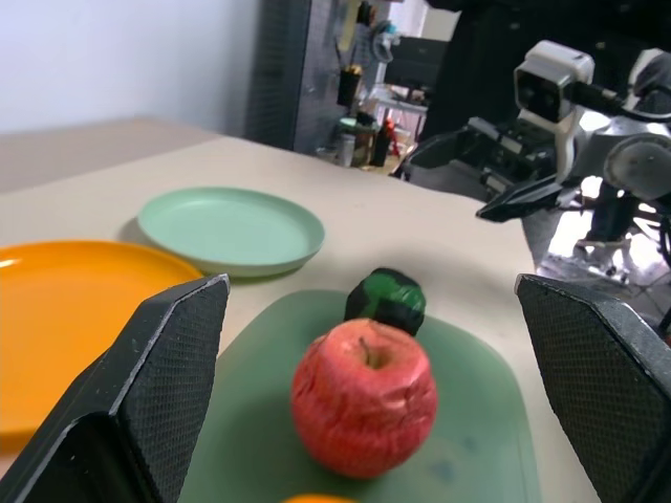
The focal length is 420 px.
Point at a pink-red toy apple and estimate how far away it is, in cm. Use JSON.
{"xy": [363, 396], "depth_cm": 18.7}
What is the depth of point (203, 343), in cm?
8.5
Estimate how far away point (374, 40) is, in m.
1.491
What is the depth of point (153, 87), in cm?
86.0
